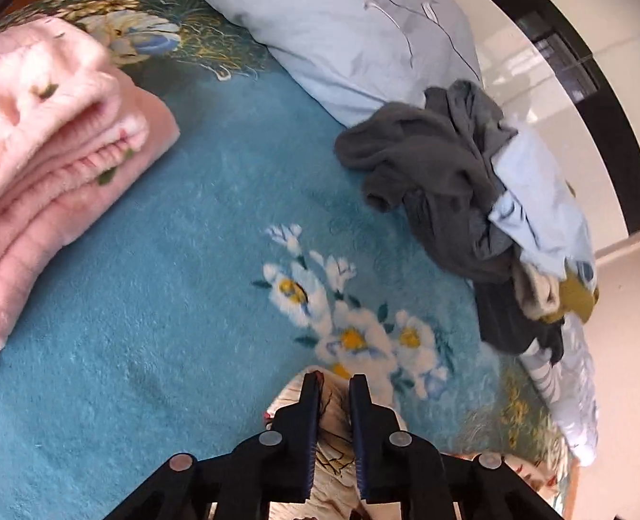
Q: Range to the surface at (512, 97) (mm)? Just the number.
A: 1070
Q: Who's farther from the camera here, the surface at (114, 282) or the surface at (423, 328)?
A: surface at (423, 328)
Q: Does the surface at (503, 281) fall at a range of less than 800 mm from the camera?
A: Yep
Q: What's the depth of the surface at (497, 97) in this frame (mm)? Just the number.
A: 1111
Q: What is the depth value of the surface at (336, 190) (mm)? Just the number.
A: 310
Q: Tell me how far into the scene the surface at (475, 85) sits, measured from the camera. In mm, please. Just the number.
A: 350
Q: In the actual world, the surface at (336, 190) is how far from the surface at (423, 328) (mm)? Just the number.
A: 175
